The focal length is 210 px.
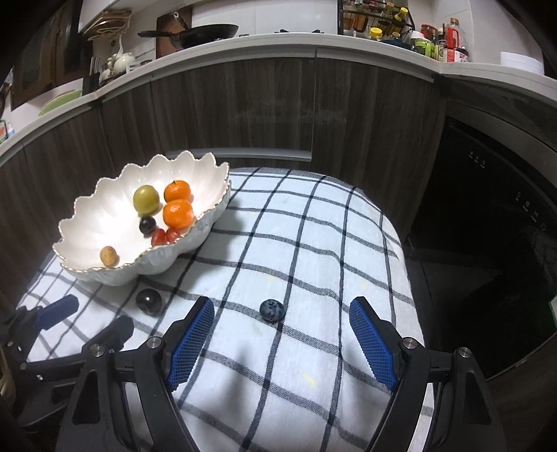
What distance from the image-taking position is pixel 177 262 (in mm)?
240

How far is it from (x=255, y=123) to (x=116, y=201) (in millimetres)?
479

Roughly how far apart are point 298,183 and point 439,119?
0.528 meters

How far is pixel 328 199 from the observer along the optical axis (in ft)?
1.068

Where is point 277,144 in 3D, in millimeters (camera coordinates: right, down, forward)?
(-11, -308, 648)

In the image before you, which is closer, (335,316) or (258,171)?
(335,316)

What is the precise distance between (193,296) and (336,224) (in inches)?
7.79

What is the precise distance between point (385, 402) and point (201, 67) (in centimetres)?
84.2

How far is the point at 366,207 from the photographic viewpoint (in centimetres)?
31.0

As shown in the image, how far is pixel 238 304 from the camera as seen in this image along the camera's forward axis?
0.650 ft

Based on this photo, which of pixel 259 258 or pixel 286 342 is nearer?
pixel 286 342

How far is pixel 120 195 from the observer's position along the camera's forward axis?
1.020 ft

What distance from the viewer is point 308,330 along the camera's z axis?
0.569 ft

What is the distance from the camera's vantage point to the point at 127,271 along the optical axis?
16.2cm

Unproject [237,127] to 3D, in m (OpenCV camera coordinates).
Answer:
(-0.142, -0.368, 0.626)

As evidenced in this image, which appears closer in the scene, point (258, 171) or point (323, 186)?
point (323, 186)

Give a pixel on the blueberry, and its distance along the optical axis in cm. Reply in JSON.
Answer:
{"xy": [272, 309], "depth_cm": 18.0}

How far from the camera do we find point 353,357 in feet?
0.487
